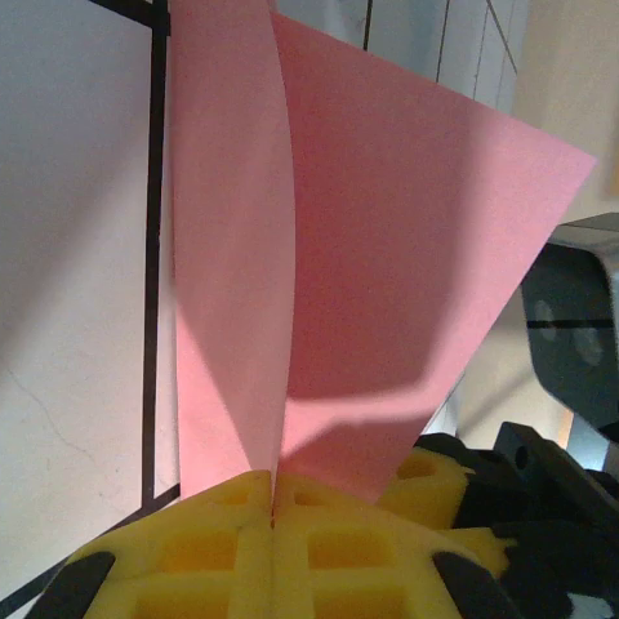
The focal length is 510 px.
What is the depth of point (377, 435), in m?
0.114
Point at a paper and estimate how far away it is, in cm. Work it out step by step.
Pixel: (430, 199)
Edges: (378, 492), (383, 61)
Size in the image = √((383 − 378)² + (492 − 61)²) = 431 px
Real size ≈ 9.2 cm
Distance from the camera = focal length × real size ÷ size in the image = 510 × 9.2 ÷ 431 = 10.9 cm
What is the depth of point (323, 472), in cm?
11.6
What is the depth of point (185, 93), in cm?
9.8
